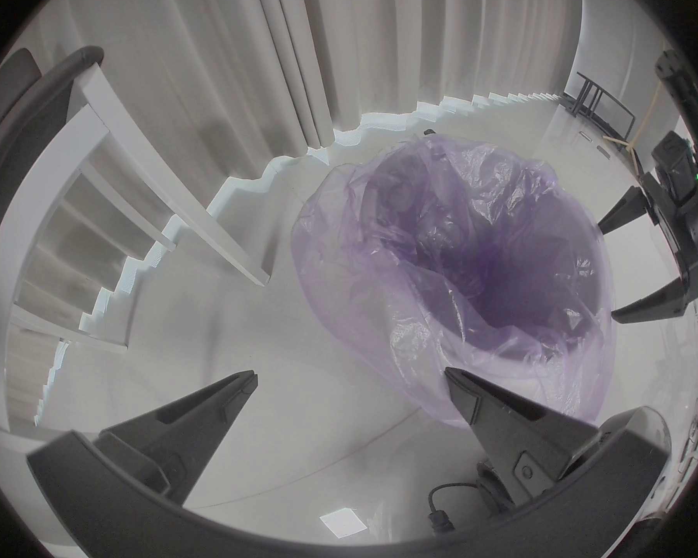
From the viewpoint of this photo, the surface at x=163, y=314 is 392mm away.
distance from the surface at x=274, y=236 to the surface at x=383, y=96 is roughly 634mm
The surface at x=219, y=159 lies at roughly 459mm from the camera.
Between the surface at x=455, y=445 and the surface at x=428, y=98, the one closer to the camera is the surface at x=455, y=445.
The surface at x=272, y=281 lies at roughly 397mm from the camera.
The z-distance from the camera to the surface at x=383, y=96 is 548mm.
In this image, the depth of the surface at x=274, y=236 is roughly 446mm.
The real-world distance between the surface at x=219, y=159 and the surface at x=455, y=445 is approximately 849mm.
